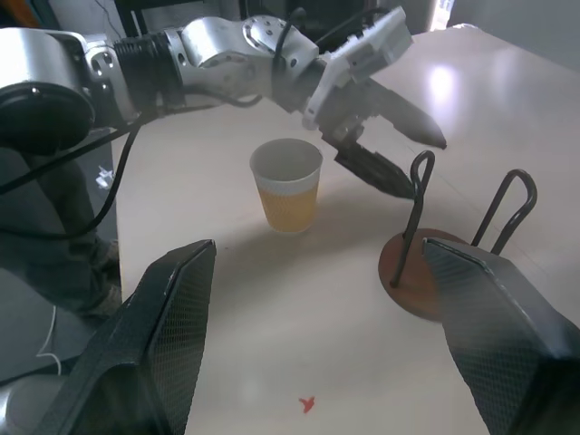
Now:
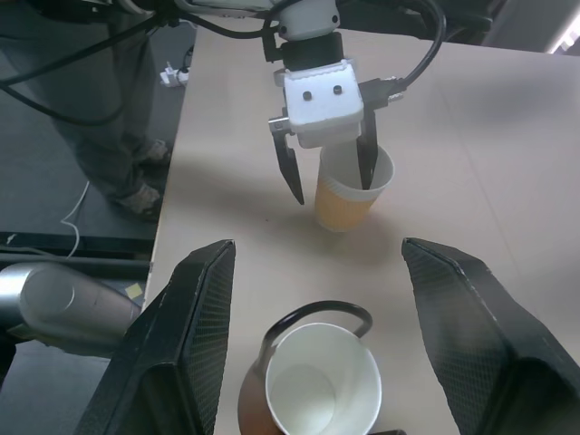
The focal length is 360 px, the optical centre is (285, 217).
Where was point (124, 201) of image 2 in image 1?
[97, 310]
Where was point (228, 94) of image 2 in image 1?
[156, 157]
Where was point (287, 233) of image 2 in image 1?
[251, 252]
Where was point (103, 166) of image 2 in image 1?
[64, 281]
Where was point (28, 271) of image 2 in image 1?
[8, 391]
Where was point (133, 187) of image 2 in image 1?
[101, 292]
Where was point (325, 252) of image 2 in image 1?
[292, 255]
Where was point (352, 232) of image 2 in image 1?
[310, 229]
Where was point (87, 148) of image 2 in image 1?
[41, 269]
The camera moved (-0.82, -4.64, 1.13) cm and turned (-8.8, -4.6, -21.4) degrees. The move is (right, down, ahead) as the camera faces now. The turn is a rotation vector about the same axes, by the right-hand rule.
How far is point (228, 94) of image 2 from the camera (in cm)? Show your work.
Match in image 1: (156, 157)
Lens distortion: small
With the camera's turn undone = (156, 157) rotated by (8.8, 4.6, 21.4) degrees = (223, 62)
Disparity in y = 62 - 94 = -32 px
Pixels from centre = 62 - 217 = -155 px
Depth = (focal length * move down - pixels from centre * move ahead) / disparity = (360 * (-4.64) - (-155) * 1.13) / (-32) = (-1670.4 - (-175.15)) / (-32) = -1495.25 / (-32) = 46.7 cm
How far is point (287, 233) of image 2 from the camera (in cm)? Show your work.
Match in image 1: (251, 252)
Lens distortion: small
With the camera's turn undone = (251, 252) rotated by (8.8, 4.6, 21.4) degrees = (279, 188)
Disparity in y = 188 - 233 = -45 px
Pixels from centre = 188 - 217 = -29 px
Depth = (focal length * move down - pixels from centre * move ahead) / disparity = (360 * (-4.64) - (-29) * 1.13) / (-45) = (-1670.4 - (-32.77)) / (-45) = -1637.63 / (-45) = 36.4 cm
